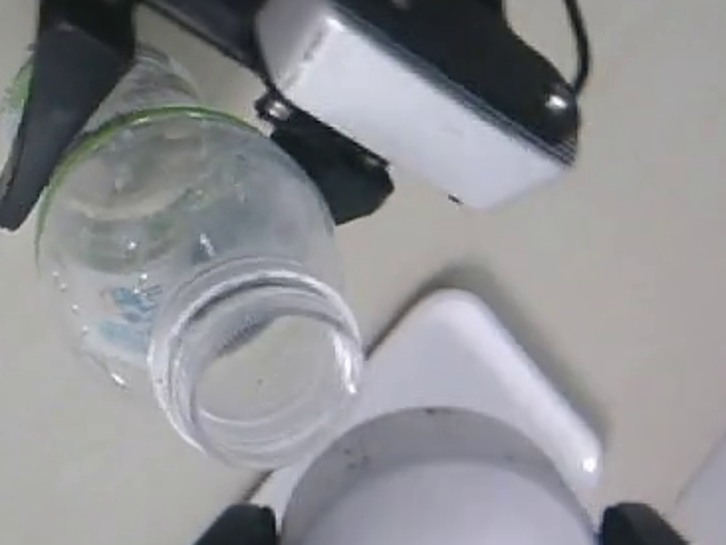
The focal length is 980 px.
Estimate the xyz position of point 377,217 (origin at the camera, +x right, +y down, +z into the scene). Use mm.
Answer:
(7, -26, 457)

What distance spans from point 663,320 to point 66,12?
43.7cm

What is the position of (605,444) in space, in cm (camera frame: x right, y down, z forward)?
(14.9, 10.6, 59.0)

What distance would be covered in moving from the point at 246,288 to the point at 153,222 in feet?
0.141

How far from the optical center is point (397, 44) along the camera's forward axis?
7.35 inches

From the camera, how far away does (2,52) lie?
1.180ft

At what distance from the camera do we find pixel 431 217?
47.3cm

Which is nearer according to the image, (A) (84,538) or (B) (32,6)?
(B) (32,6)

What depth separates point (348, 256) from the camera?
1.494 ft

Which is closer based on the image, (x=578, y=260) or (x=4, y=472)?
(x=4, y=472)

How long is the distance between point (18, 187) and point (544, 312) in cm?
32.3

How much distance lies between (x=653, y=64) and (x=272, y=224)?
0.369 meters

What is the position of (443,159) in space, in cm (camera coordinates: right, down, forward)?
(1.7, -2.4, 20.8)

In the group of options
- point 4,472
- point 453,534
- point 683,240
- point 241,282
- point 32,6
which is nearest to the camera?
point 453,534

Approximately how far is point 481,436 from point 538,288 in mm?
424

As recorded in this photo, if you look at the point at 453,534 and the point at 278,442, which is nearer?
the point at 453,534

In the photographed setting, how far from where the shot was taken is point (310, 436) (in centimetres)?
19.1

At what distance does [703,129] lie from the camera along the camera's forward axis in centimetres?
55.7

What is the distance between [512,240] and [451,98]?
0.316 m

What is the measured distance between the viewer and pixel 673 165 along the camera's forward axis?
55.2 centimetres

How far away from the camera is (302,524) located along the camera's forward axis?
105 millimetres

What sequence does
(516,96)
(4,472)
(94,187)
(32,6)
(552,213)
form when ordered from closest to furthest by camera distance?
(516,96) < (94,187) < (32,6) < (4,472) < (552,213)

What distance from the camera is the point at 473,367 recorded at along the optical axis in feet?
1.691
